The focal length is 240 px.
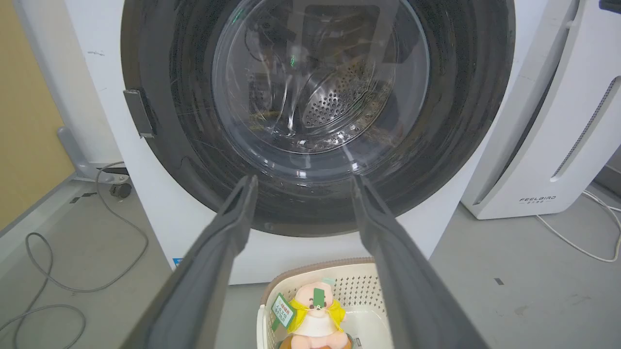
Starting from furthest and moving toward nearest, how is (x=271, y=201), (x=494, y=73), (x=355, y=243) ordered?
(x=355, y=243)
(x=271, y=201)
(x=494, y=73)

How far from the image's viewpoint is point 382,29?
0.325 metres

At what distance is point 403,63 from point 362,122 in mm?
112

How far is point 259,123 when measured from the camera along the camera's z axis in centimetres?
38.8

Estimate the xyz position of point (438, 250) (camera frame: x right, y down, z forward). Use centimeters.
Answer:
(39.6, 24.6, 70.4)

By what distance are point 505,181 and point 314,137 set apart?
2.154ft

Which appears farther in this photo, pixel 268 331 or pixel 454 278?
pixel 454 278

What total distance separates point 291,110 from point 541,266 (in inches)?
33.71

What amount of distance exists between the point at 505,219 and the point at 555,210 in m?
0.196

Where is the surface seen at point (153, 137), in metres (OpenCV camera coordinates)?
(-0.205, -0.042, 0.312)

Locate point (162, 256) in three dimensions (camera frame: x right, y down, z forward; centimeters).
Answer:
(-41.2, 24.9, 66.2)

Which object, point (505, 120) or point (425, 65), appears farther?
point (505, 120)

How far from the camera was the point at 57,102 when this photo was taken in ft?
2.551

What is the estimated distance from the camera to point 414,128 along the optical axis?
37.8cm

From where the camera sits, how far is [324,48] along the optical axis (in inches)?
13.33

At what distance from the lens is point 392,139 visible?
0.404 meters

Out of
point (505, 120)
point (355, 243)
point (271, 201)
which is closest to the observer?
point (271, 201)

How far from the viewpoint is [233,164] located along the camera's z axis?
37.4 centimetres

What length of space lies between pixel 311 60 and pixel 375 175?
0.703 ft

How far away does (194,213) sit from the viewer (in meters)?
0.432

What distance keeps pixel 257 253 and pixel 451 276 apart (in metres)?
0.528

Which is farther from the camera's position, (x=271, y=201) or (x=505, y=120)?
(x=505, y=120)

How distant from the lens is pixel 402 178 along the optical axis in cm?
39.2
